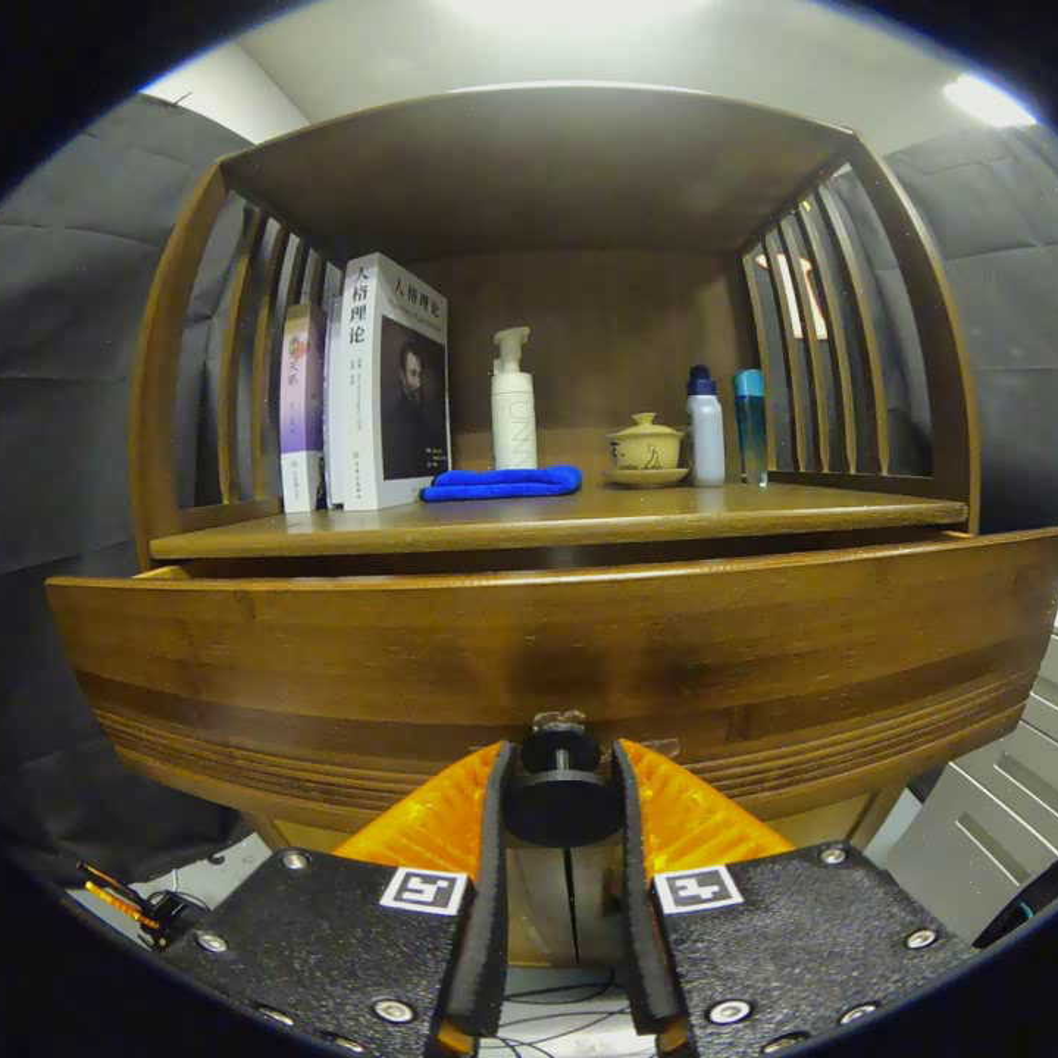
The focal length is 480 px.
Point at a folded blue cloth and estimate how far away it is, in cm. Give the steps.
Location: (503, 482)
Edges: (423, 488), (581, 478)
Size in the image = √((581 - 423)² + (488 - 478)²) = 158 px
Real size ≈ 14.6 cm
Depth = focal length × real size / size in the image = 480 × 14.6 / 158 = 44.4 cm
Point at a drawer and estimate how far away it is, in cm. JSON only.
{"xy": [547, 661], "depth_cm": 15.3}
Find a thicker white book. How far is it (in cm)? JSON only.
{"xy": [385, 382], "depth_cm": 37.3}
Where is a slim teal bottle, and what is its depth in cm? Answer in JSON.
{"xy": [751, 426], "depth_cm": 47.5}
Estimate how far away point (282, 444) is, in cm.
39.3
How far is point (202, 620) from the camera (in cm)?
15.1
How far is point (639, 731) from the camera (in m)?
0.158
